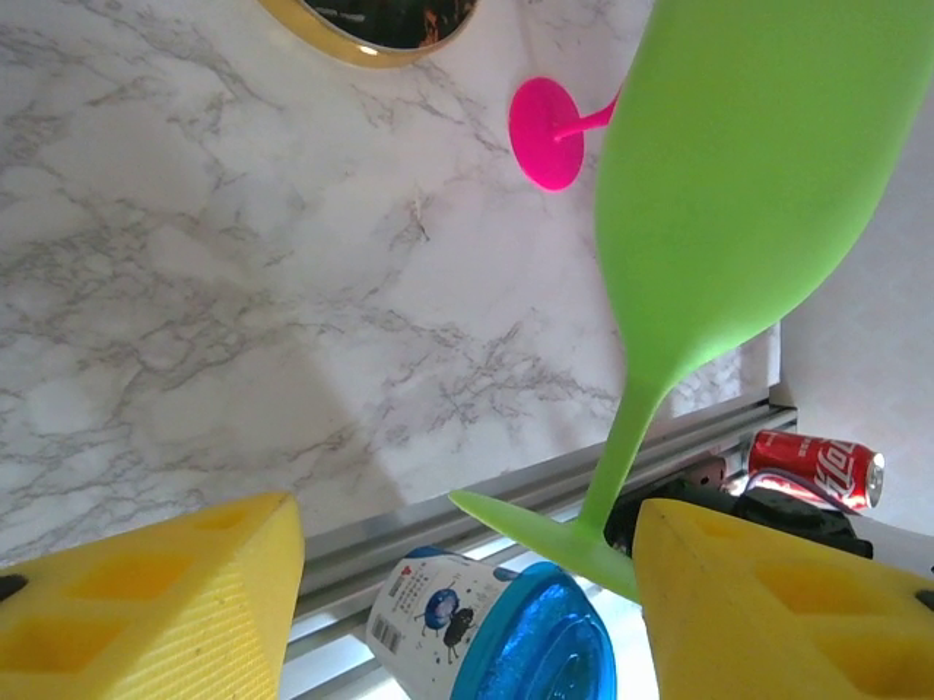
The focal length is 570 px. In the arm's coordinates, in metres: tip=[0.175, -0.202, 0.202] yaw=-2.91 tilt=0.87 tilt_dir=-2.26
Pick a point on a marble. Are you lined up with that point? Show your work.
Marble: pixel (286, 269)
Spot straight below the gripper: (157, 403)
Gap right in the picture ≈ 0.056 m
Gap up in the picture ≈ 0.061 m
Picture right, in the arm's axes = (cos(yaw), sin(yaw)) = (cos(-2.91), sin(-2.91)) = (-0.973, -0.230)
Picture up, in the arm's axes = (-sin(yaw), cos(yaw)) = (0.230, -0.973)
Move = gap right × picture right + gap up × picture up = 0.056 × (-0.973, -0.230) + 0.061 × (0.230, -0.973) = (-0.040, -0.072) m
Goal = tip + move = (0.175, -0.202) + (-0.040, -0.072) = (0.135, -0.274) m
Length of the move = √((-0.040)² + (-0.072)²) = 0.082 m
Lined up (within 0.02 m)? 0.082 ≥ 0.02, so no
